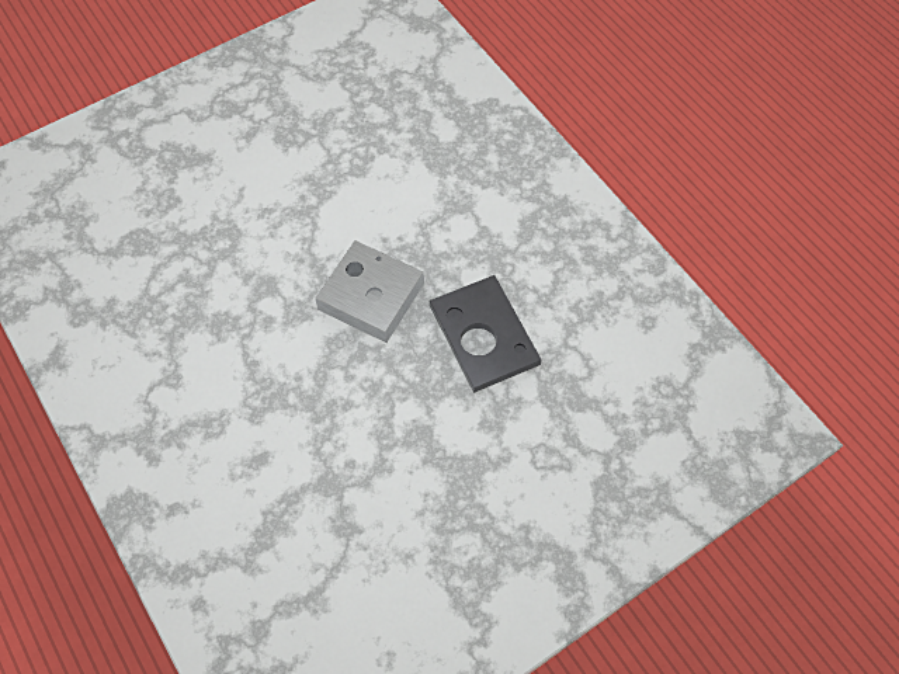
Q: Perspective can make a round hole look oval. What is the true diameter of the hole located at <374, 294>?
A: 19 millimeters
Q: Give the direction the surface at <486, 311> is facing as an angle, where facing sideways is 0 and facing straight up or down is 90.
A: 90 deg
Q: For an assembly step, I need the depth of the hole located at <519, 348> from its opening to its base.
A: 5 millimeters
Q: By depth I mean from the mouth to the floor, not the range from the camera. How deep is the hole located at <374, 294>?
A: 6 millimeters
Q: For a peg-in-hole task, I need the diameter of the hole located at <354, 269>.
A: 21 millimeters
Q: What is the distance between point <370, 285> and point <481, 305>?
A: 134 millimeters
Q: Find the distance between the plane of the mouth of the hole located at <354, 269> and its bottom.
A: 25 millimeters
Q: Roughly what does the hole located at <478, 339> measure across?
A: 43 millimeters
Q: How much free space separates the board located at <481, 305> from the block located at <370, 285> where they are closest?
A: 21 millimeters
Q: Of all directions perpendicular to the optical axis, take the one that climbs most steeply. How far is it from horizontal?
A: 27 deg
